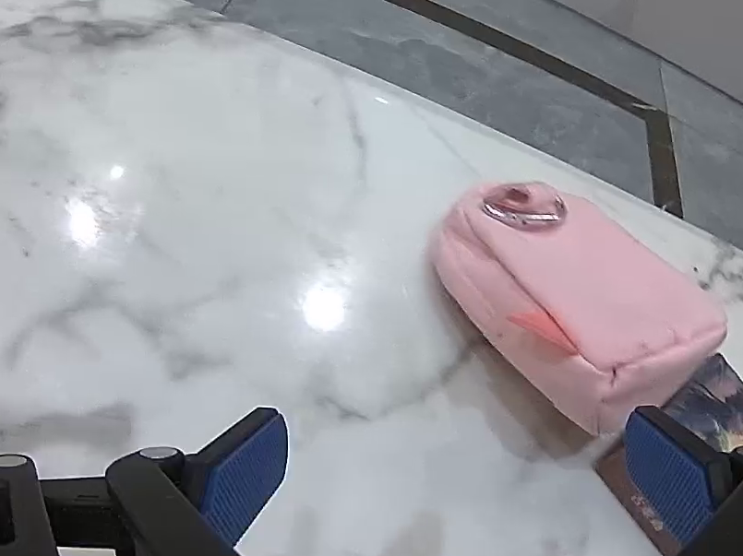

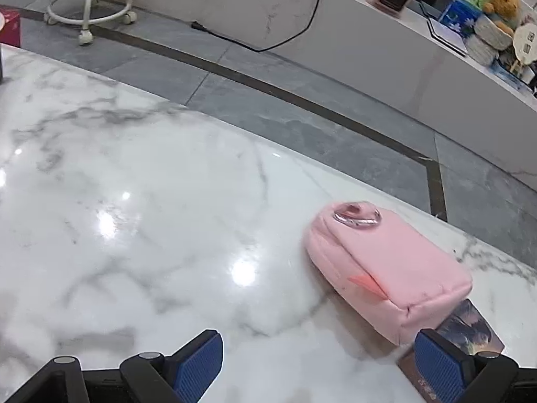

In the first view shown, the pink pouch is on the right.
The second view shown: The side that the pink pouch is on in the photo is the right.
